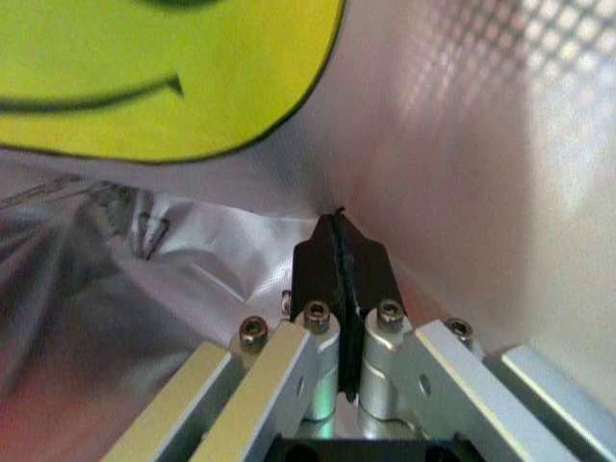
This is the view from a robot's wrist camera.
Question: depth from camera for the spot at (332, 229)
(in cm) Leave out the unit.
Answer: 13.2

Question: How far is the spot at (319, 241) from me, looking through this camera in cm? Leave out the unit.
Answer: 12.5

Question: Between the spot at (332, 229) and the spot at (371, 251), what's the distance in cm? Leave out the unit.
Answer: 2.0

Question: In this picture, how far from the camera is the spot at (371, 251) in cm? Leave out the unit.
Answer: 11.9

